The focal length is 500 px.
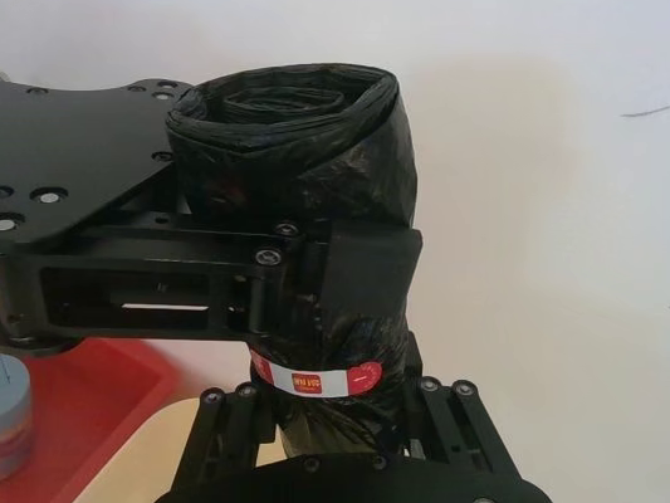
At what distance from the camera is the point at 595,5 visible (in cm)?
18.3

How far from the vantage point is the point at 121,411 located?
37.7 cm

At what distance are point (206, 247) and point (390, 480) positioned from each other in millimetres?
63

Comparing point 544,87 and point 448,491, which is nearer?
point 448,491

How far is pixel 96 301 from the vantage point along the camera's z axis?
0.098m

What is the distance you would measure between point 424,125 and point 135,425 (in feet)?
0.845

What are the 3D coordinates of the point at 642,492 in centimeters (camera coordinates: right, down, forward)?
(17.2, 13.4, 28.3)

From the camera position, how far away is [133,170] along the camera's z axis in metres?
0.109

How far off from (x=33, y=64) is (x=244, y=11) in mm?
166

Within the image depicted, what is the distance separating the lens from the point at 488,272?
0.255 metres

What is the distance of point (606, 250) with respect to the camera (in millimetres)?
227

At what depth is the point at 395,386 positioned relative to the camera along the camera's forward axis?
14.0 cm

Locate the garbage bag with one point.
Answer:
[324,194]

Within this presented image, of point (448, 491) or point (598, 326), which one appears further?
point (598, 326)

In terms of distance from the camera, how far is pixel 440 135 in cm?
22.9

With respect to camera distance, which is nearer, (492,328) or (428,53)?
(428,53)

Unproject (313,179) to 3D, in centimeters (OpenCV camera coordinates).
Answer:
(-0.4, -1.4, 9.8)

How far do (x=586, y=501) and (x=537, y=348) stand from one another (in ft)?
0.367
